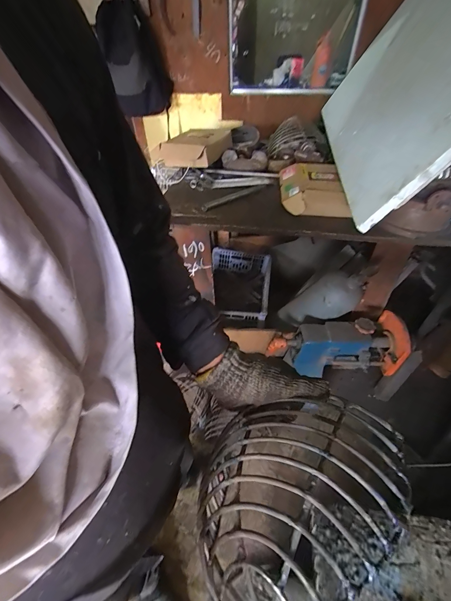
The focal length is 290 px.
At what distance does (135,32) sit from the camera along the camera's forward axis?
52.60 inches

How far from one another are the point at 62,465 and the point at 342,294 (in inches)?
36.33

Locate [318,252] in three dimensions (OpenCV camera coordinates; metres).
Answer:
(0.498, -0.259, 1.528)

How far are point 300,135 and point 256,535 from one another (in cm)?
132.4

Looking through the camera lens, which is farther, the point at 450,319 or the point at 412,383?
the point at 412,383

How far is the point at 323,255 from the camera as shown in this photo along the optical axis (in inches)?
60.15

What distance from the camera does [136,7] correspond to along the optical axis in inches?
50.20

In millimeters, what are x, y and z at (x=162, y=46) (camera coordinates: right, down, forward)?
(-302, -1221, 1373)

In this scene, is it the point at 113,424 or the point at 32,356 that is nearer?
the point at 32,356

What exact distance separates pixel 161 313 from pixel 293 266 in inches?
56.83

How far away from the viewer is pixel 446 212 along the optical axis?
0.733m

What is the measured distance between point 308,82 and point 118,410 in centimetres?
216.3

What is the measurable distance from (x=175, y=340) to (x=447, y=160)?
649mm

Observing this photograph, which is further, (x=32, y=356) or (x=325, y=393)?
(x=325, y=393)

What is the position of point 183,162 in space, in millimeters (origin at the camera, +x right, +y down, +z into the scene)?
(-172, -563, 1162)

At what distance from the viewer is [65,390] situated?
15.8cm

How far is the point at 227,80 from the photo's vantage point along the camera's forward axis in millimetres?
1473

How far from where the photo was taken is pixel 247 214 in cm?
88.6

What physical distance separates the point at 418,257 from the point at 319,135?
63.9 centimetres

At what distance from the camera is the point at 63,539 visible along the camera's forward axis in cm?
16.9

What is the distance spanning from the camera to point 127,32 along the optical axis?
134.3 centimetres

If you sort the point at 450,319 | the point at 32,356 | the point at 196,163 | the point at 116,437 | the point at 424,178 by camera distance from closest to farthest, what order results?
1. the point at 32,356
2. the point at 116,437
3. the point at 424,178
4. the point at 450,319
5. the point at 196,163

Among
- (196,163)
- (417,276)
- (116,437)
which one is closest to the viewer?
(116,437)
